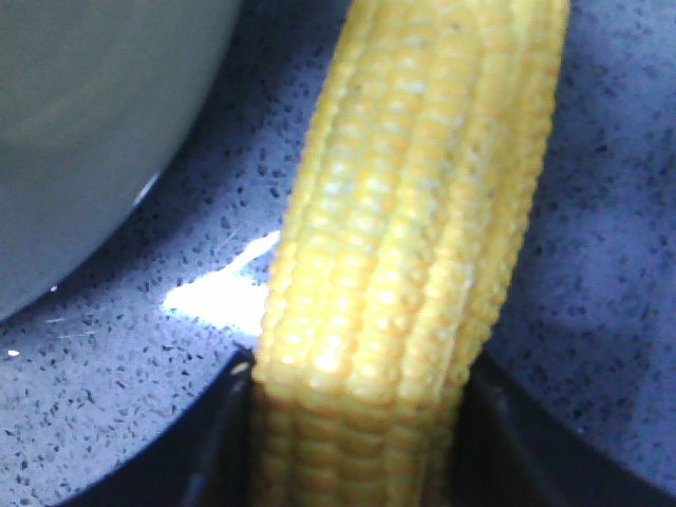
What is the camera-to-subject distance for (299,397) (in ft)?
0.303

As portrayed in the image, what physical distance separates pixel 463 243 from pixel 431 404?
1.14 inches

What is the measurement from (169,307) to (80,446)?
4.7 centimetres

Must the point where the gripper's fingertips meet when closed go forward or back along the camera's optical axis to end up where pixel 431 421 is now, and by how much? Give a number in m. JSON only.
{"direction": "back", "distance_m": 0.025}

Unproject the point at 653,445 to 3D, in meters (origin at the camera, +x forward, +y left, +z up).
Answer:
(0.126, -0.075, -0.049)

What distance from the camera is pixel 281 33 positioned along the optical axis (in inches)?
5.48

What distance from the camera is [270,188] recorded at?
5.47 inches

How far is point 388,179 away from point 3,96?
0.245 feet

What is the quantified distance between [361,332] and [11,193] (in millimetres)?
69

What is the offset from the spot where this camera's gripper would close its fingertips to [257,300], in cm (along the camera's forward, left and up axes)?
(2.2, 2.4, 1.6)

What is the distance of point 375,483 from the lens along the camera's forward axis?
0.092 m

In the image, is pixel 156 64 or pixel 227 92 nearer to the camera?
pixel 156 64

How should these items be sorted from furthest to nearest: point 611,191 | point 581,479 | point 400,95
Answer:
point 611,191
point 400,95
point 581,479

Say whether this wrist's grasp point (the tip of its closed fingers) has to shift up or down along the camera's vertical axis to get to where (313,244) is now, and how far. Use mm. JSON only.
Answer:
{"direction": "up", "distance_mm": 31}

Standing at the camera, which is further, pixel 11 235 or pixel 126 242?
pixel 126 242

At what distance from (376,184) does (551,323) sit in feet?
0.220

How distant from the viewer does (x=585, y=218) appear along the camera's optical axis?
129 mm

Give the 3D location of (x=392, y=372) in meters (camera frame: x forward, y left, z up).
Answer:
(0.090, -0.009, -0.023)

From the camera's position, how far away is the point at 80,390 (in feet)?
0.481

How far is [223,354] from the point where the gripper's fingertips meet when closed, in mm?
40

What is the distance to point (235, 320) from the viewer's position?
14.0cm

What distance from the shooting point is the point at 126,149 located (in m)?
0.105

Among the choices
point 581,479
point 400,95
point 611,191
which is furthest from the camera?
point 611,191

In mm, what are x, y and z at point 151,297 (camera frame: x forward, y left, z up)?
(143, 53, -15)

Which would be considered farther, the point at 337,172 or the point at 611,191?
the point at 611,191

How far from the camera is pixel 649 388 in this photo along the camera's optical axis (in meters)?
0.127

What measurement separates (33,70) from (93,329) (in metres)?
0.075
